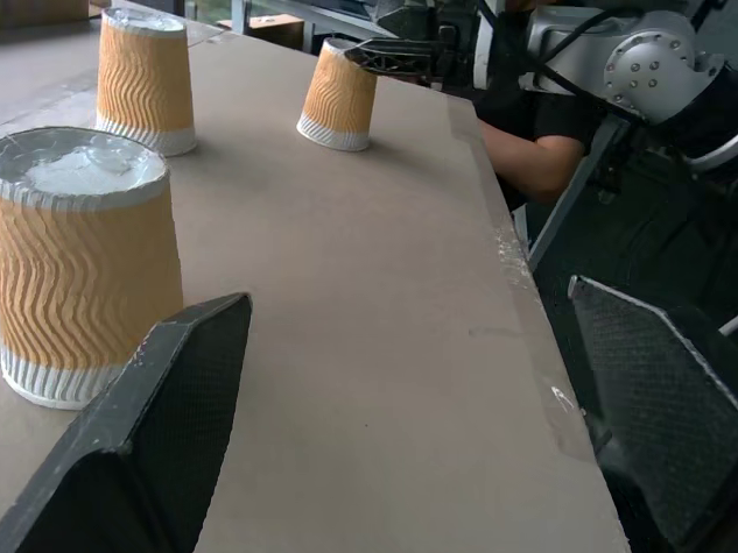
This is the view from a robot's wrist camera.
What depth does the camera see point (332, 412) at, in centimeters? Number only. 20
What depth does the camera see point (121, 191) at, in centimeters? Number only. 15
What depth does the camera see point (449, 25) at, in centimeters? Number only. 36
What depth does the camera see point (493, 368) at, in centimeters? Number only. 25
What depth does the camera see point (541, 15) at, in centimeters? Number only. 34
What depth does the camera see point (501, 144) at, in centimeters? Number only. 83
